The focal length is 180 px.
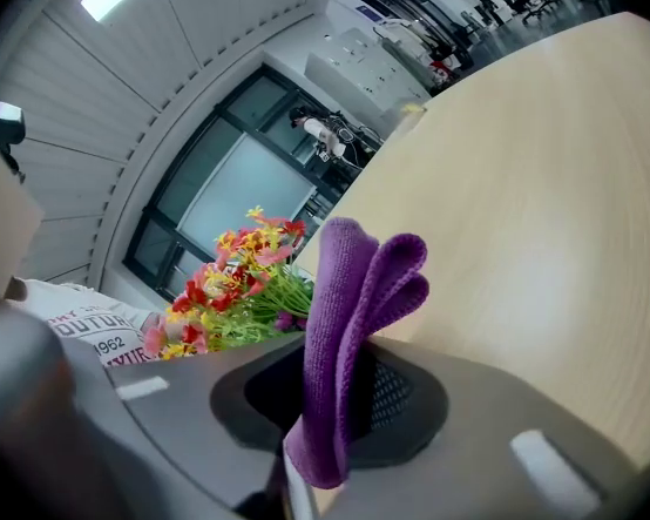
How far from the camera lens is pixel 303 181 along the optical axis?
228.7 centimetres

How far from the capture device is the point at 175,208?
2.11 m

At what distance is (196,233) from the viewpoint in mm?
2224

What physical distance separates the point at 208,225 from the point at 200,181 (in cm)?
64.6

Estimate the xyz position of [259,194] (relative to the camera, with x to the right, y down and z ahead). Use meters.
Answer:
(-0.887, -0.876, 2.238)

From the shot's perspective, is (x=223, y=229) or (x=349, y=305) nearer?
(x=349, y=305)

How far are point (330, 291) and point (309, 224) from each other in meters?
2.38

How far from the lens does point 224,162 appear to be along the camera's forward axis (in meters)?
2.05

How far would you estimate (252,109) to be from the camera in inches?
76.60

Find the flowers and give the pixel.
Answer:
(235, 282)

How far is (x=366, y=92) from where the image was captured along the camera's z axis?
4.671ft

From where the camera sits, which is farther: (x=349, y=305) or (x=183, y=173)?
(x=183, y=173)

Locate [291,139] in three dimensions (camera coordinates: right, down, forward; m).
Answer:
(-0.484, -1.663, 2.134)

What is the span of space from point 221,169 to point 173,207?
93.3 centimetres

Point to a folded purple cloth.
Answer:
[350, 312]

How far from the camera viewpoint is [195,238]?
2.24 metres

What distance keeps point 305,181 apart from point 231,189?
40.10 inches

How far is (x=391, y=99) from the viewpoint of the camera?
1.48 metres

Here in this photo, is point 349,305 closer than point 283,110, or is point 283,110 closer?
point 349,305
